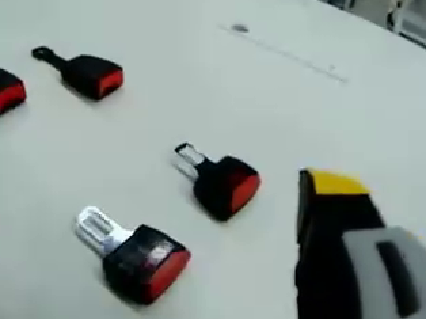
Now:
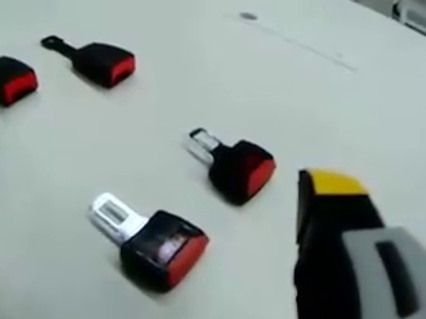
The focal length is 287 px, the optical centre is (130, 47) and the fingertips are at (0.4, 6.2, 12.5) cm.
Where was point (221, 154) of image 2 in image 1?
[206, 169]
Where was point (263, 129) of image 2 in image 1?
[251, 140]
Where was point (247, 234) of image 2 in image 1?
[230, 249]
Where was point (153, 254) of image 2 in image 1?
[135, 267]
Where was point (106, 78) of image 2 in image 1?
[94, 90]
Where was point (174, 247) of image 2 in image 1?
[156, 261]
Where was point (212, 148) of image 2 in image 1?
[197, 163]
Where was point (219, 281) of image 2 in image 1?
[201, 295]
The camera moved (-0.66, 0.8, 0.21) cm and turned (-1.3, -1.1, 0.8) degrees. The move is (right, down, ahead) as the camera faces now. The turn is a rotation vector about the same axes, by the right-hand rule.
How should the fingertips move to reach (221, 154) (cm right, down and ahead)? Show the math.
In image 1: (206, 169)
Lens distortion: too large to triangulate
Depth by eye ≈ 22.8 cm
Right of the camera ≈ 8.0 cm
Down from the camera ≈ 9.3 cm
Offset = (right, down, depth) − fingertips = (8.0, 9.3, 22.8) − (0.4, 6.2, 12.5) = (7.6, 3.1, 10.3) cm
Would closing now pinch that exact spot? no
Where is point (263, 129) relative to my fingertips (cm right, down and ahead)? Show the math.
In image 1: (251, 140)
Lens distortion: too large to triangulate
Depth by eye ≈ 28.3 cm
Right of the camera ≈ 14.8 cm
Down from the camera ≈ 9.1 cm
Offset = (right, down, depth) − fingertips = (14.8, 9.1, 28.3) − (0.4, 6.2, 12.5) = (14.4, 2.9, 15.8) cm
Would closing now pinch that exact spot? no
